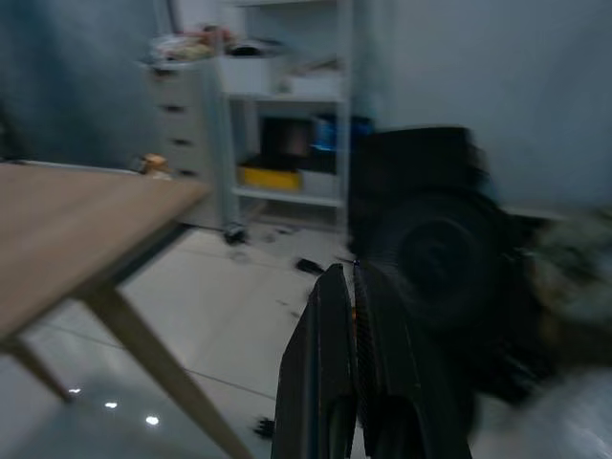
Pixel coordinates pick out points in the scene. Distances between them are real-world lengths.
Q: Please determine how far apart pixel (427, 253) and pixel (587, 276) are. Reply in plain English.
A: Estimated: 0.348 m.
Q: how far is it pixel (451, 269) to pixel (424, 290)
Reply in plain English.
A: approx 0.068 m
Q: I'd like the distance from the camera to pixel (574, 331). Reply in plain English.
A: It's about 0.835 m away.
